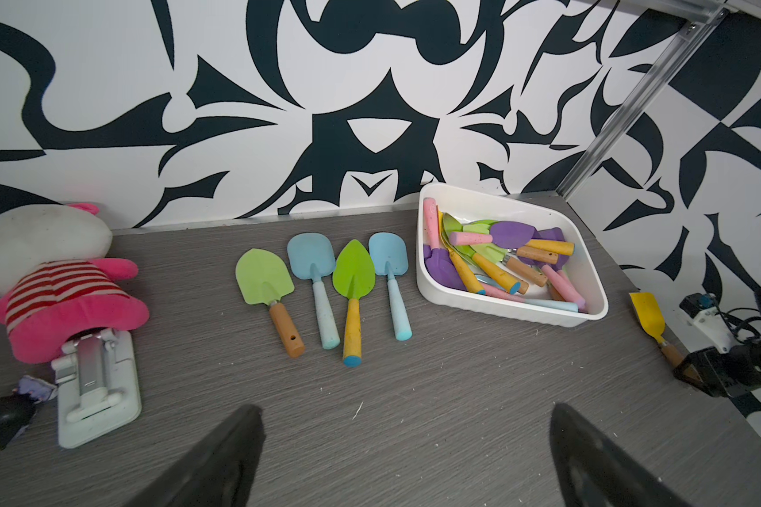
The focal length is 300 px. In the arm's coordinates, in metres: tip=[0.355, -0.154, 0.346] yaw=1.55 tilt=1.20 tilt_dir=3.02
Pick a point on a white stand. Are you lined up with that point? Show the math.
White stand: pixel (100, 404)
Going straight down, the gripper lands at: (332, 502)
Offset right in the picture ≈ -0.260 m
Offset up in the picture ≈ 0.075 m
Picture right, in the arm's axes = (cos(yaw), sin(yaw)) = (cos(1.55), sin(1.55)) = (0.021, 1.000)
Picture up, in the arm's axes = (-sin(yaw), cos(yaw)) = (-1.000, 0.021)
Move = offset right · picture right + offset up · picture up = -0.260 · (0.021, 1.000) + 0.075 · (-1.000, 0.021) = (-0.080, -0.258) m
New position = tip + move = (0.355, -0.154) + (-0.080, -0.258) = (0.275, -0.412) m
Length of the move = √((-0.080)² + (-0.258)²) = 0.270 m
Lined up (within 0.02 m)? 0.270 ≥ 0.02, so no
